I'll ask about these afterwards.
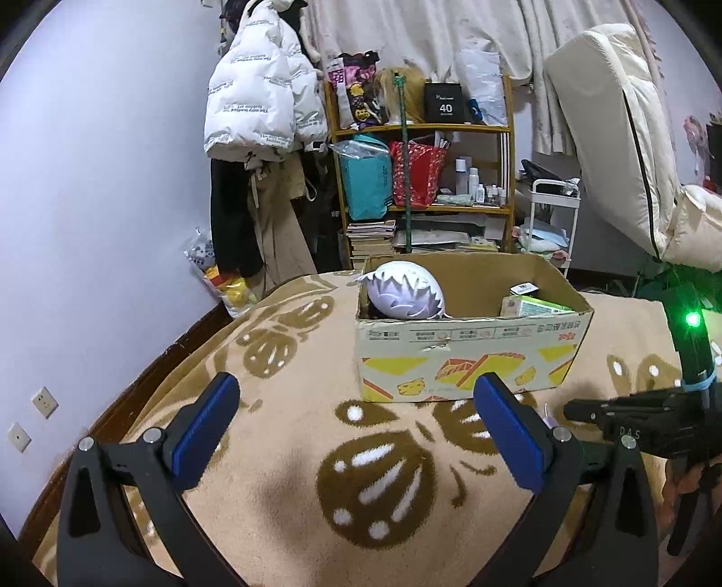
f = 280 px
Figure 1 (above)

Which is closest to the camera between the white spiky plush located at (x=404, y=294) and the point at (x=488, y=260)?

The white spiky plush located at (x=404, y=294)

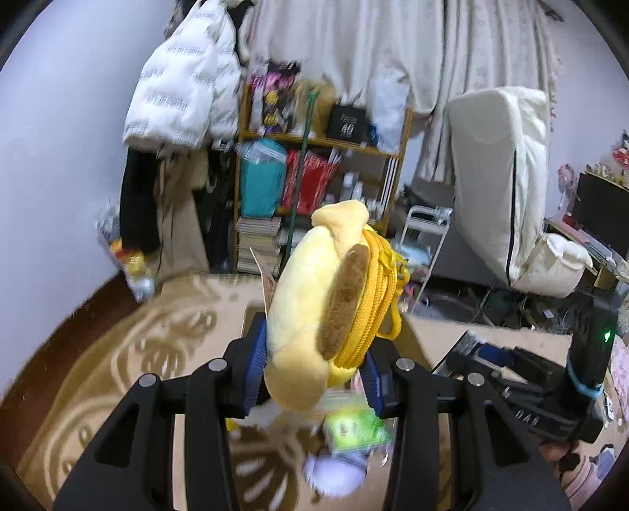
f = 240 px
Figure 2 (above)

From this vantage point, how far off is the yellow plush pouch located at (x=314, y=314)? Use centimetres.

About 9.1 cm

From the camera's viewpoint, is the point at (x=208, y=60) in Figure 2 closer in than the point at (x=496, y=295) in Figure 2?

Yep

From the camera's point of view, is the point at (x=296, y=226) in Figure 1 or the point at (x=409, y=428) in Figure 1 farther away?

The point at (x=296, y=226) in Figure 1

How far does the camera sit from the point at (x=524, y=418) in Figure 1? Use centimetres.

About 7.1 cm

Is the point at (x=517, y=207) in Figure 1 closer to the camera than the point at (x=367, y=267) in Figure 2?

Nope

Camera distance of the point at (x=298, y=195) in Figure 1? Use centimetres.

About 104.4 cm

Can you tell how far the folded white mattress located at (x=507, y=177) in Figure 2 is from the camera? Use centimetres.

About 56.6 cm

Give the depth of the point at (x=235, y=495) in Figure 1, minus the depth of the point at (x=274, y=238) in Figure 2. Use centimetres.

-89.1 cm

